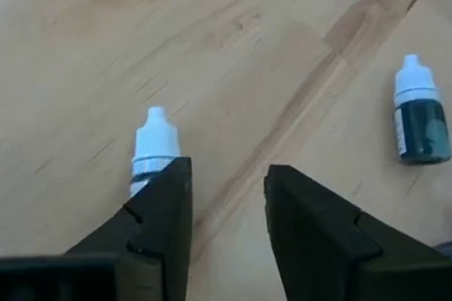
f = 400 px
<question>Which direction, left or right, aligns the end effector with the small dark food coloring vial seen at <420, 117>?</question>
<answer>right</answer>
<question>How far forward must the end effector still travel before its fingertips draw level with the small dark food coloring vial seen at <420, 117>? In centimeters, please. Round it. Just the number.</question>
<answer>6</answer>
